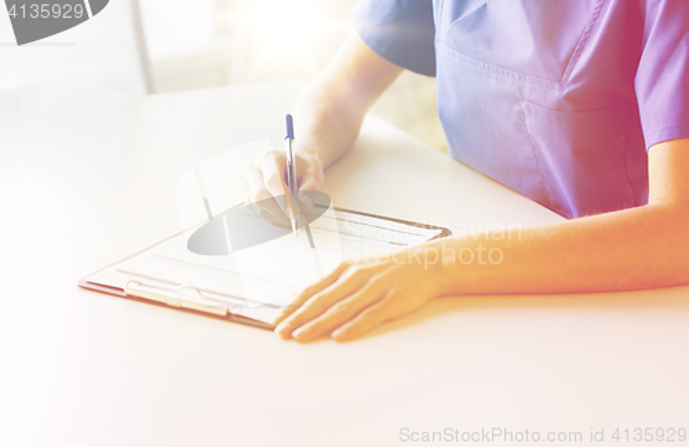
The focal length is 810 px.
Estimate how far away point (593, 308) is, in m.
0.775
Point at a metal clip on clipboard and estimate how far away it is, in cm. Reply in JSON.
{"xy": [178, 297], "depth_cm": 79.2}
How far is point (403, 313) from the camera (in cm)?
77.5
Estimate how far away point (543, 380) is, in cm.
68.6
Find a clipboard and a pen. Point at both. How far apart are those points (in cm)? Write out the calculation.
Clipboard: pixel (211, 298), depth ≈ 78.9 cm
Pen: pixel (291, 177), depth ≈ 98.4 cm
Difference in the image plane ≈ 14.4 cm
Depth difference = 98.4 - 78.9 = 19.5 cm
Straight-line distance = sqrt(difference in the image plane^2 + depth difference^2) = sqrt(14.4^2 + 19.5^2) = 24.2 cm
